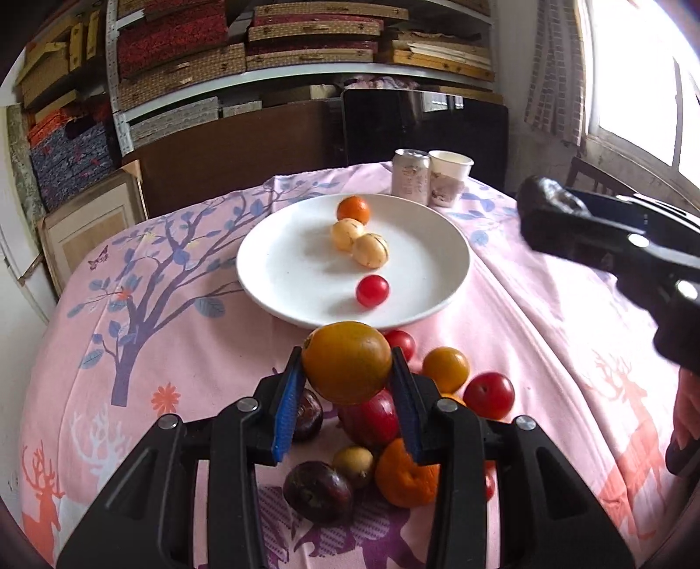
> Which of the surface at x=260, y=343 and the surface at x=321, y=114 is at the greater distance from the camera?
The surface at x=321, y=114
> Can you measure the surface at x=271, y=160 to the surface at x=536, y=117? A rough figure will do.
136 centimetres
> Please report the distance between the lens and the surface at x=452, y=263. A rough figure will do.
28 centimetres
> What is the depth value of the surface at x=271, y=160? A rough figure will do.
98 centimetres
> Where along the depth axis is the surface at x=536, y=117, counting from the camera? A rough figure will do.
93 centimetres
